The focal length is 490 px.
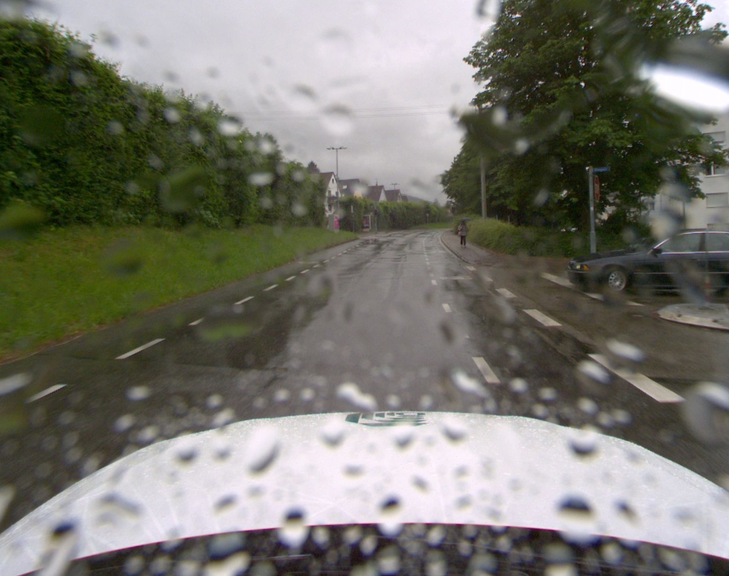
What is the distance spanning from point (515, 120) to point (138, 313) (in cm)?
1469

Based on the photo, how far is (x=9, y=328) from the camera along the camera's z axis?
702 centimetres

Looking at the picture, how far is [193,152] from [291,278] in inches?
295

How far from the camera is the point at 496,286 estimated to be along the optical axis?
11853 millimetres

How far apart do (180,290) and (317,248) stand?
15.4 m

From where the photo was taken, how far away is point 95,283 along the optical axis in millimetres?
9656

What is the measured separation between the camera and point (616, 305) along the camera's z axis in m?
8.87

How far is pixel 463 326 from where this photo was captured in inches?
294

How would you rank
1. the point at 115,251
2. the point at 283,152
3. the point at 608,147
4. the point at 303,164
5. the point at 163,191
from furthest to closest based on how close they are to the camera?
the point at 303,164 → the point at 283,152 → the point at 608,147 → the point at 163,191 → the point at 115,251

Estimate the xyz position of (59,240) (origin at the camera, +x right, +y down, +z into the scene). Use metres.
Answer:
(-6.68, -1.08, 10.83)

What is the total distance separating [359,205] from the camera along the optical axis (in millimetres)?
58918

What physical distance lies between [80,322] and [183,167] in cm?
1113

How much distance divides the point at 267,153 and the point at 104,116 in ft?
52.7

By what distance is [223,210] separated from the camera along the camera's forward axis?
21.7 metres

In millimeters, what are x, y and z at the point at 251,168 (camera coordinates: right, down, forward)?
(-5772, -6082, 24502)

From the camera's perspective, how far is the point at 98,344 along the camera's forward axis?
7.04 m

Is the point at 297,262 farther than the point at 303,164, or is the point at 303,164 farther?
the point at 303,164

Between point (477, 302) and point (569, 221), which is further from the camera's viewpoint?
point (569, 221)

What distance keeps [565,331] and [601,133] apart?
11.0 metres

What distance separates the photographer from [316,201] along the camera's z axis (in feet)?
136

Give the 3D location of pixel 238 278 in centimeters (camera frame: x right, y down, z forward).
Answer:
(-359, -32, 1413)

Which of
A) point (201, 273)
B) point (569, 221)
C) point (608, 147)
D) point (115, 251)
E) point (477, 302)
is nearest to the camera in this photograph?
point (477, 302)

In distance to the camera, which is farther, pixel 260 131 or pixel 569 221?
pixel 260 131
